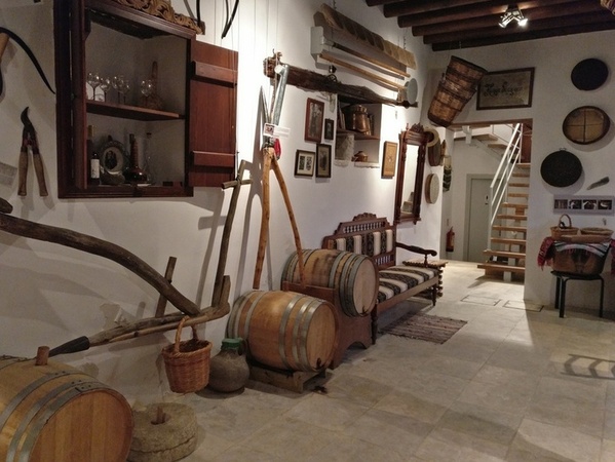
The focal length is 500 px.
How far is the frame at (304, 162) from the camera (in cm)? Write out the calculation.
Endpoints: (304, 150), (304, 176)
Actual size ≈ 23.4 cm
Size in pixels = 176 − 150 = 26 px
Distance from the camera = focal length × actual size / size in pixels = 500 × 23.4 / 26 = 450.0 cm
